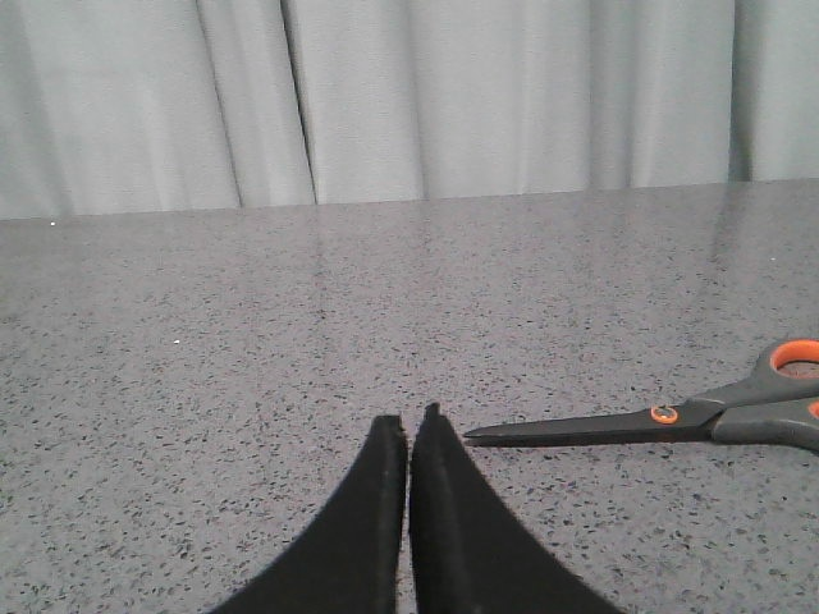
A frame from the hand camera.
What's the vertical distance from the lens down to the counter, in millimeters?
166

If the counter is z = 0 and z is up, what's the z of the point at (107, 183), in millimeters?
28

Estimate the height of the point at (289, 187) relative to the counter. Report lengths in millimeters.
19

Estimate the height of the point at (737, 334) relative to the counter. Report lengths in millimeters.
0

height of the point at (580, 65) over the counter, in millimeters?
115

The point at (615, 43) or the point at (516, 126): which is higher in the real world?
point at (615, 43)

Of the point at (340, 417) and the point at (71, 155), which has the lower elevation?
point at (340, 417)

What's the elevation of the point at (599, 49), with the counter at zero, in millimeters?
126

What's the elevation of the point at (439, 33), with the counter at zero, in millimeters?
147

